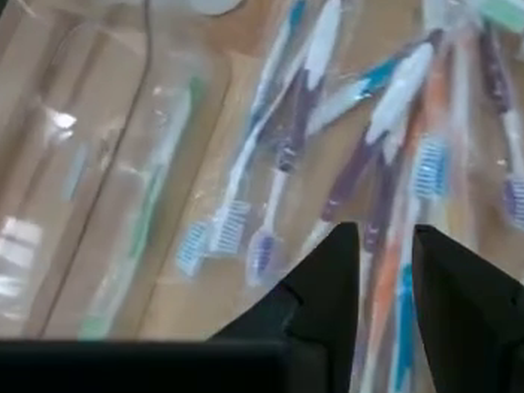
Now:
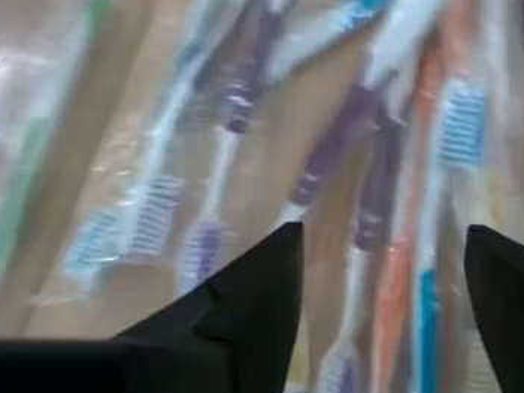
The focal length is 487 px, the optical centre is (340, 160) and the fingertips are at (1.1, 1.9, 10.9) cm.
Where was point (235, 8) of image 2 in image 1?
[283, 87]
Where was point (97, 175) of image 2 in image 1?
[196, 200]
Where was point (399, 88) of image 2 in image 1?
[392, 142]
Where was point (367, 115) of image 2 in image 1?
[370, 161]
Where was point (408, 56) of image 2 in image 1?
[398, 120]
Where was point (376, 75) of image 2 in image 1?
[374, 135]
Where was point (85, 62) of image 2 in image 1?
[188, 125]
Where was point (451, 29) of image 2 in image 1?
[430, 99]
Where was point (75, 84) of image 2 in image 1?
[182, 140]
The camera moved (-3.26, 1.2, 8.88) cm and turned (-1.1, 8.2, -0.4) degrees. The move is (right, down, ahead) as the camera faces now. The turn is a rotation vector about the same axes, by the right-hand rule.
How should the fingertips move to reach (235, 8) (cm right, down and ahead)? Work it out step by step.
Same point in image 1: (283, 87)
Lens distortion: small
Without the rotation = (283, 87) rotated by (1.1, -8.2, 0.4) degrees = (211, 75)
Shift in y = 75 − 8 = 67 px
Pixels from centre = 75 − 160 = -85 px
Depth = (focal length × move down − pixels from centre × move ahead) / shift = (487 × 1.2 − (-85) × 8.88) / 67 = (584.4 − (-754.8)) / 67 = 1339.2 / 67 = 20.0 cm
Right of the camera = (x − centre x) × depth / focal length = (235 − 340) × 20.0 / 487 = -4.3 cm
Down from the camera = (y − centre y) × depth / focal length = (8 − 160) × 20.0 / 487 = -6.2 cm
From the fingertips = (right, down, depth) − fingertips = (-4.3, -6.2, 20.0) − (1.1, 1.9, 10.9) = (-5.4, -8.1, 9.1) cm
Would closing now pinch that exact spot? no
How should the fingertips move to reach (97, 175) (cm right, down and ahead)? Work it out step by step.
Same point in image 1: (196, 200)
Lens distortion: small, but the shift is too small to rely on once the turn is undone
Estimated depth ≈ 19.4 cm
Right of the camera = (x − centre x) × depth / focal length = (97 − 340) × 19.4 / 487 = -9.7 cm
Down from the camera = (y − centre y) × depth / focal length = (175 − 160) × 19.4 / 487 = 0.6 cm
From the fingertips = (right, down, depth) − fingertips = (-9.7, 0.6, 19.4) − (1.1, 1.9, 10.9) = (-10.8, -1.3, 8.5) cm
Would closing now pinch that exact spot? no
